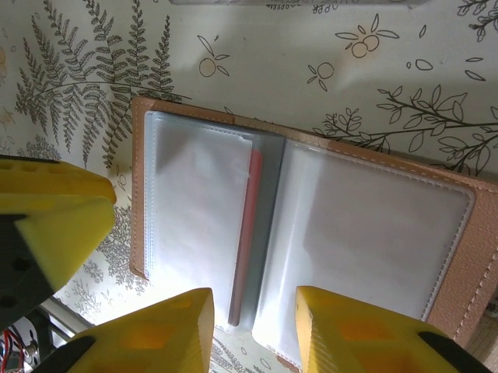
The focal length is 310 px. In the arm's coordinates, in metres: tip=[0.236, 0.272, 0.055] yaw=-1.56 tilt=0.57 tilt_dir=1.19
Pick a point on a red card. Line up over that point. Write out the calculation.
Red card: at (250, 225)
Going straight down, the gripper lands at: (295, 260)
Offset right in the picture ~ -0.019 m
Offset up in the picture ~ 0.011 m
Picture right, in the arm's axes = (cos(yaw), sin(yaw)) = (cos(-1.56), sin(-1.56)) = (0.011, -1.000)
Picture up, in the arm's axes = (-sin(yaw), cos(yaw)) = (1.000, 0.011)
Move = offset right * picture right + offset up * picture up = -0.019 * (0.011, -1.000) + 0.011 * (1.000, 0.011) = (0.011, 0.019) m
Goal = tip + move = (0.236, 0.272) + (0.011, 0.019) = (0.247, 0.291) m
Length of the move = sqrt(0.011**2 + 0.019**2) = 0.022 m
Already lined up (within 0.02 m)? 0.022 >= 0.02, so no
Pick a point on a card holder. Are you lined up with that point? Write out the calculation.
Card holder: at (366, 234)
Going straight down, the gripper lands at: (295, 260)
Offset right in the picture ~ 0.026 m
Offset up in the picture ~ 0.016 m
Picture right, in the arm's axes = (cos(yaw), sin(yaw)) = (cos(-1.56), sin(-1.56)) = (0.011, -1.000)
Picture up, in the arm's axes = (-sin(yaw), cos(yaw)) = (1.000, 0.011)
Move = offset right * picture right + offset up * picture up = 0.026 * (0.011, -1.000) + 0.016 * (1.000, 0.011) = (0.016, -0.026) m
Goal = tip + move = (0.236, 0.272) + (0.016, -0.026) = (0.252, 0.246) m
Length of the move = sqrt(0.016**2 + (-0.026)**2) = 0.031 m
Lined up (within 0.02 m)? 0.031 >= 0.02, so no
